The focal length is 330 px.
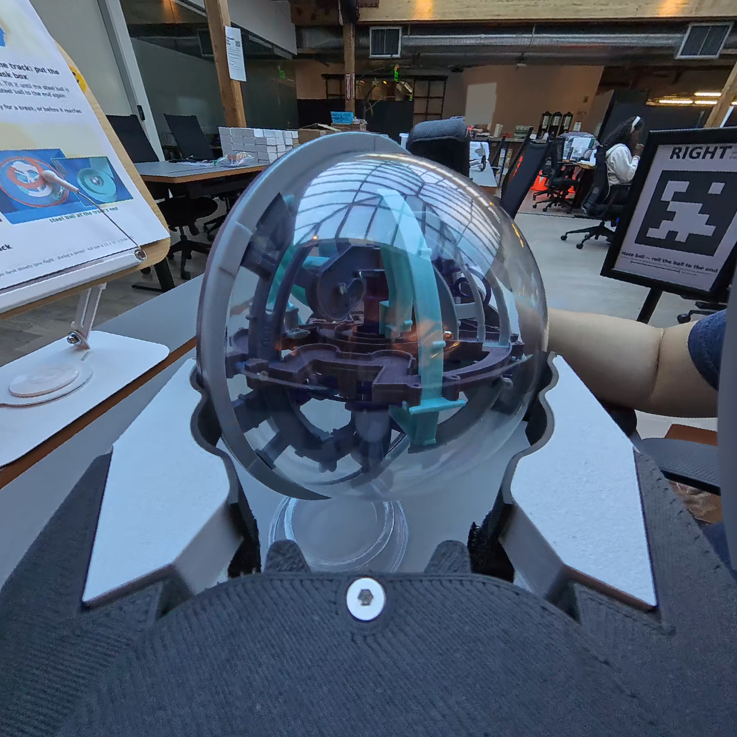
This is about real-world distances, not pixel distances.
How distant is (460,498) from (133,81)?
5942 mm

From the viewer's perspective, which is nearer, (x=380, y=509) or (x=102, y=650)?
(x=102, y=650)

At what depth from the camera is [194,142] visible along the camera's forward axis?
3366 mm

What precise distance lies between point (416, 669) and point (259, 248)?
4.39 inches

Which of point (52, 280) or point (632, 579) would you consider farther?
point (52, 280)

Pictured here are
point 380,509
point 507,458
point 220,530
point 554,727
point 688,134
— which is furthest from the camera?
point 688,134

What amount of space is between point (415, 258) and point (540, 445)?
0.069 metres

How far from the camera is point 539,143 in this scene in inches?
66.61

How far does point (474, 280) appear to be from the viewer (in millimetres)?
117

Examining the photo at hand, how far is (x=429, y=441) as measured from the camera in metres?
0.116

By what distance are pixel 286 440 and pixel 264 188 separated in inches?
3.36

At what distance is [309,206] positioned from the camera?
0.112 m

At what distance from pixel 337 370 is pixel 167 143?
6.420 meters

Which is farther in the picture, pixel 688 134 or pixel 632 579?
pixel 688 134

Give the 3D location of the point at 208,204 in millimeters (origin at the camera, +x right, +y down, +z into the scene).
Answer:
(-1279, -1307, 2654)

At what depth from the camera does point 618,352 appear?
0.337 meters

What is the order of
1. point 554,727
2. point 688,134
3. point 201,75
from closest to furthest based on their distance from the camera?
1. point 554,727
2. point 688,134
3. point 201,75

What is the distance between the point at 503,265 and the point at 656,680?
11.3 centimetres

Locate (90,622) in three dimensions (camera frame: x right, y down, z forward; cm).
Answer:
(-4.4, 4.0, 5.2)

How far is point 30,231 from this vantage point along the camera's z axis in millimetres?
299

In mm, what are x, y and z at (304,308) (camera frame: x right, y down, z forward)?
(-22, -20, 114)

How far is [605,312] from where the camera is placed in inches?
93.79

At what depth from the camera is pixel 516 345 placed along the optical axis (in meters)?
0.120
